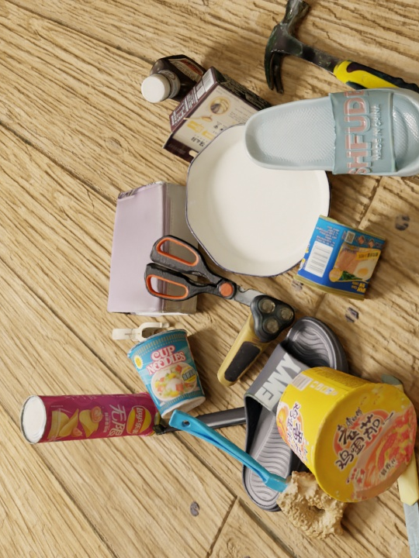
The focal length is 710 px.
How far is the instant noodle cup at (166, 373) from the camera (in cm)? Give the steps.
Edges: (151, 335), (192, 409)
Real size parallel to the image plane ~ 12.6 cm
Size in pixels = sqrt((192 - 151)**2 + (409 - 335)**2) = 85 px
Depth = focal length * real size / size in pixels = 710 * 12.6 / 85 = 105.2 cm
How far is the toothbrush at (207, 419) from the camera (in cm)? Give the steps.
Edges: (154, 428), (245, 415)
Real size parallel to the image plane ~ 13.5 cm
Size in pixels = sqrt((245 - 154)**2 + (428 - 415)**2) = 92 px
Depth = focal length * real size / size in pixels = 710 * 13.5 / 92 = 104.2 cm
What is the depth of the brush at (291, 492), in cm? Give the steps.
Edges: (180, 411), (336, 535)
Real size parallel to the image plane ~ 24.7 cm
Size in pixels = sqrt((336 - 180)**2 + (535 - 411)**2) = 199 px
Depth = focal length * real size / size in pixels = 710 * 24.7 / 199 = 88.1 cm
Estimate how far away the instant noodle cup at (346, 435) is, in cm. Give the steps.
Edges: (276, 425), (417, 425)
Real size parallel to the image plane ~ 16.1 cm
Size in pixels = 417 - 276 = 141 px
Depth = focal length * real size / size in pixels = 710 * 16.1 / 141 = 81.1 cm
